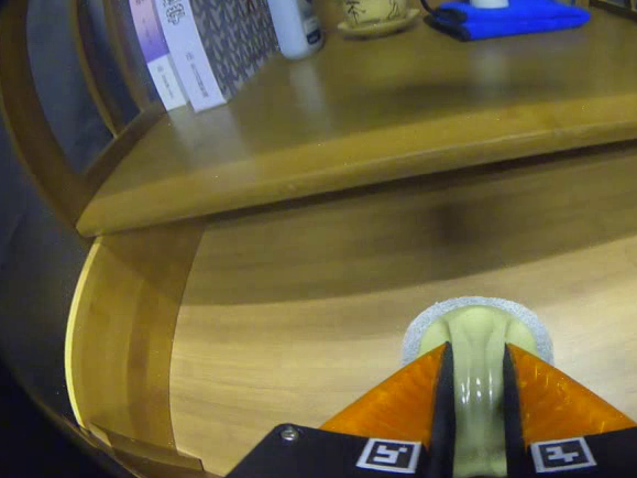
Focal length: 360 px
In terms of distance to the camera, between the point at <342, 37> and the pale-green tube located at <478, 337> the larger belongs to the point at <342, 37>.
Measured from the camera, the open drawer located at <312, 304> is 10.1 in away.
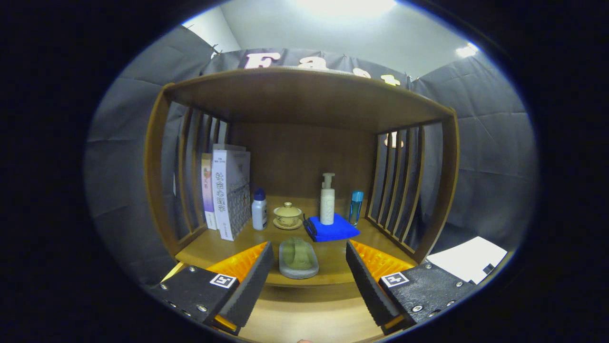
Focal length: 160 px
In terms of distance to the camera, between the point at <335, 126> and the wooden countertop located at <328, 264> the larger belongs to the point at <335, 126>.
Measured from the camera, the point at <251, 198> is 19.6 in away.
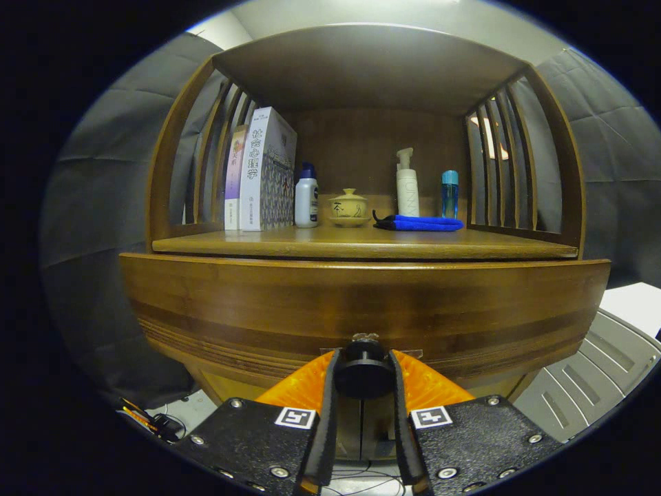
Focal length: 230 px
In terms of distance to the camera, between the bottle located at <306, 198> and the round dark knob located at <363, 372> the larger belongs to the bottle.
Measured from the camera, the lidded cup located at <348, 207> is 15.8 in away.
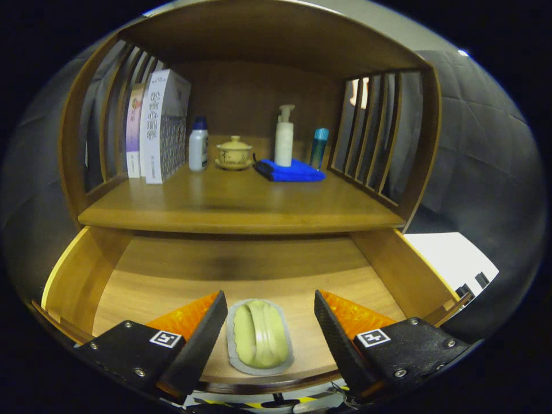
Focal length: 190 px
In terms of distance to the camera, between the point at <175, 106> and the point at <377, 110> the larger belongs to the point at <377, 110>.
Measured from the camera, the point at <301, 94> is 17.3 in away.
